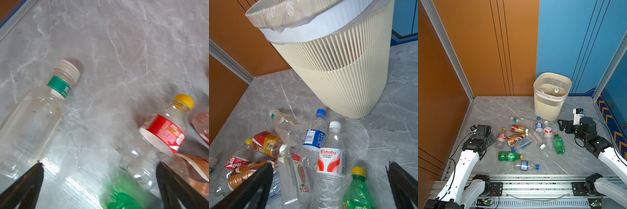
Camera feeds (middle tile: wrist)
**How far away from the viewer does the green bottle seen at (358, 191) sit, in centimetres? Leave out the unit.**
22.1

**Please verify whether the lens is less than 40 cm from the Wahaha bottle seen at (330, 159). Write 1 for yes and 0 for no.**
1

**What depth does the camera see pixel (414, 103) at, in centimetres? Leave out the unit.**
27.6

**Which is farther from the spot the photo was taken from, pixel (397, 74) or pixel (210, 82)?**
pixel (210, 82)

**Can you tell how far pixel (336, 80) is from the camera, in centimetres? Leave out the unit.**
21.3

